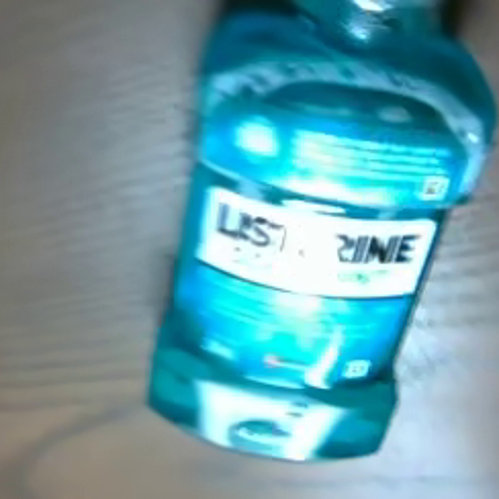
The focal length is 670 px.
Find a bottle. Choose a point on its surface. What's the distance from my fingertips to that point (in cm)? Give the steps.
Where the fingertips would meet: pixel (166, 408), depth ≈ 9.5 cm
Bottle: pixel (344, 105), depth ≈ 14.6 cm
Forward = object depth − fingertip depth = 14.6 − 9.5 = 5.1 cm
Right of the fingertips ≈ 3.9 cm
Down from the fingertips ≈ -4.8 cm
Distance = √(forward² + right² + down²) = √(5.1² + 3.9² + (-4.8)²) = 8.0 cm
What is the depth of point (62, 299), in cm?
23.7
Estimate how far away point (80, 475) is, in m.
0.28
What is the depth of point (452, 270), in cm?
20.7
